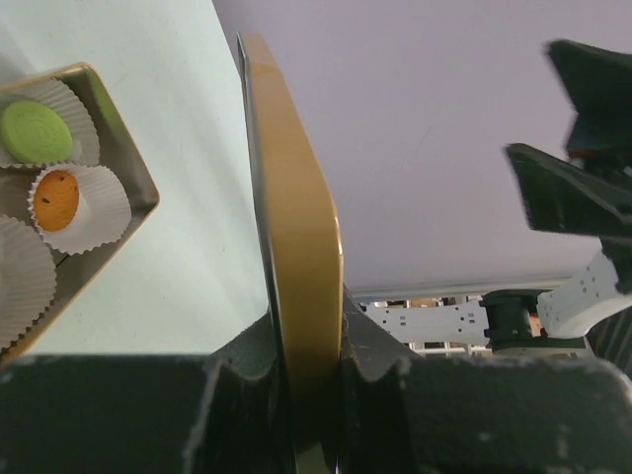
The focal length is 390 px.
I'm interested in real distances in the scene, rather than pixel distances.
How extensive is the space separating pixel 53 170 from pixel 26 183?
0.018 metres

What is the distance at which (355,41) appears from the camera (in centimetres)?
64.7

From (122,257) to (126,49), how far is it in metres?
0.205

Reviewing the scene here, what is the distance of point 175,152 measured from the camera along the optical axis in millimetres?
437

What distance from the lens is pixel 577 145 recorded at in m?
0.311

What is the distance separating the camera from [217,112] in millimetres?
548

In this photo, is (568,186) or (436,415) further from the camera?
(568,186)

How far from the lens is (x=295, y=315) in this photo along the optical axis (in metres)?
0.069

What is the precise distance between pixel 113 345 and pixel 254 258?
0.311 m

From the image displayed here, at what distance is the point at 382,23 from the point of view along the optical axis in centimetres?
62.5

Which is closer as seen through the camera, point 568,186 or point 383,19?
point 568,186

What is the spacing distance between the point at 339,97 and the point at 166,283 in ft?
1.584

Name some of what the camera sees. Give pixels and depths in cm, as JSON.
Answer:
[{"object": "tin", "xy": [138, 188], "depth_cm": 31.8}, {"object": "orange cookie", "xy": [56, 196], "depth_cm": 25.9}, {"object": "lid", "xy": [294, 227], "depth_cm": 6.6}, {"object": "green cookie", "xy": [35, 131], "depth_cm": 25.8}]

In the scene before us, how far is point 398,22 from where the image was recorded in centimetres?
62.2

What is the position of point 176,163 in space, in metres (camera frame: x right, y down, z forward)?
(-0.163, -0.087, 0.437)

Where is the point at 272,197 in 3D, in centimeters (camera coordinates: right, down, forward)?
(-0.8, -0.8, 6.9)

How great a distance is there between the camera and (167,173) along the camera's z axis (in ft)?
1.374

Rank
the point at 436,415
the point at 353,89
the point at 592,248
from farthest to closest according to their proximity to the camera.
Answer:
the point at 592,248 → the point at 353,89 → the point at 436,415
